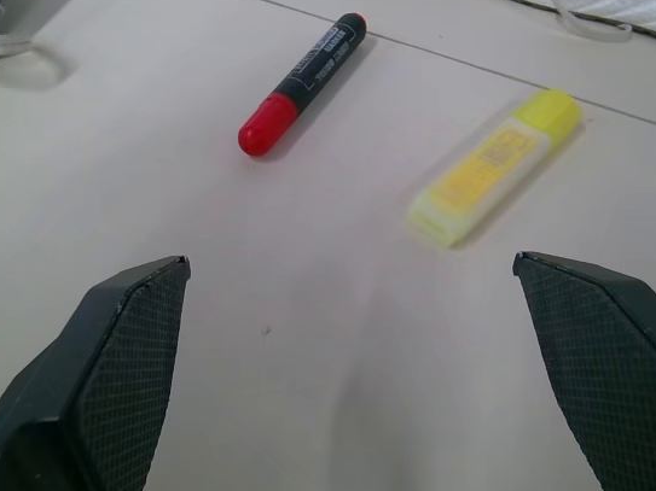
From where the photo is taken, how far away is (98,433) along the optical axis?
0.060 meters

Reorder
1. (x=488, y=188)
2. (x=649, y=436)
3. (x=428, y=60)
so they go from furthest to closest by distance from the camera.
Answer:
(x=428, y=60), (x=488, y=188), (x=649, y=436)

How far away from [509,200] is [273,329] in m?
0.115

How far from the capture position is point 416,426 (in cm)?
14.2

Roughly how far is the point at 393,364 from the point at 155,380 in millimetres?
93

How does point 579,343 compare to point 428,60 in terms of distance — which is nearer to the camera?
point 579,343

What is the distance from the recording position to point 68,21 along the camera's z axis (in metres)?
0.305

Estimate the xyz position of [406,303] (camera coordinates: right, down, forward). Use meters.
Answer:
(0.028, 0.021, 0.171)

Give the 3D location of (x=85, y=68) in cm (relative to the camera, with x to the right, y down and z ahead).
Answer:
(-13.9, -10.2, 26.6)

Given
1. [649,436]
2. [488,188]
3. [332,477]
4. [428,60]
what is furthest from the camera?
[428,60]

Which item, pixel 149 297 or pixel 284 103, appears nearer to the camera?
pixel 149 297

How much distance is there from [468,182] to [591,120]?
0.090 meters

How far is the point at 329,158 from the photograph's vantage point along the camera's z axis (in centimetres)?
22.2

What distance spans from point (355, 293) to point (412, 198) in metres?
0.056

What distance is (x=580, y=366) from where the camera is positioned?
0.265ft

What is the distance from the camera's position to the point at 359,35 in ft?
0.923

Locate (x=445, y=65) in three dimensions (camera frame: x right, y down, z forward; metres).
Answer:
(0.068, -0.105, 0.279)

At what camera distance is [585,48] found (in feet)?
0.969

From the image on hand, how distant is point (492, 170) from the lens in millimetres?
212

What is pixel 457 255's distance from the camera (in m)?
0.186

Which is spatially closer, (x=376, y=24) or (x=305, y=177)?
(x=305, y=177)

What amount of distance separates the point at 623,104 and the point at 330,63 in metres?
0.157

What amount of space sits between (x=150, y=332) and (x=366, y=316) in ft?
0.329
